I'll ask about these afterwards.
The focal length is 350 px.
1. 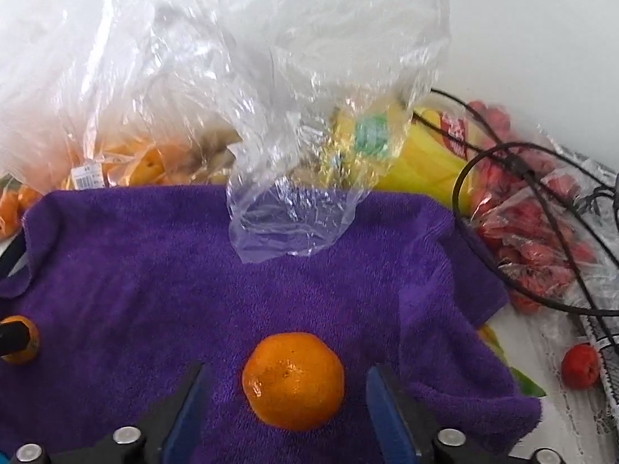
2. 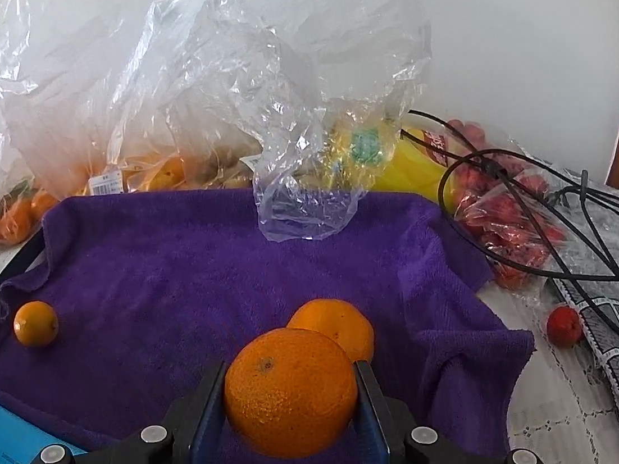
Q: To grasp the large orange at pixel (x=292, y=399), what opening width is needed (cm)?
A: 3.8cm
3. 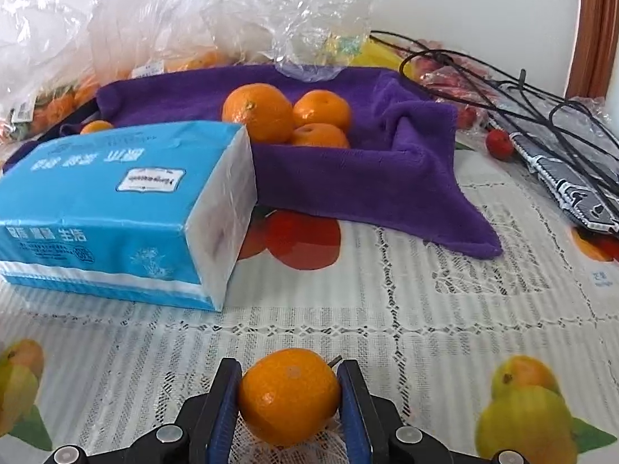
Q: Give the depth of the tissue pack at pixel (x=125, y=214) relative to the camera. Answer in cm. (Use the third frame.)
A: 11.6cm
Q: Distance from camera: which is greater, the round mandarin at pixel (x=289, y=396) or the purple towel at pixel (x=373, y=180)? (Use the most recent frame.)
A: the purple towel
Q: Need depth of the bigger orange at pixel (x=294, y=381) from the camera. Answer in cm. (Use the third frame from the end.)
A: 12.9cm
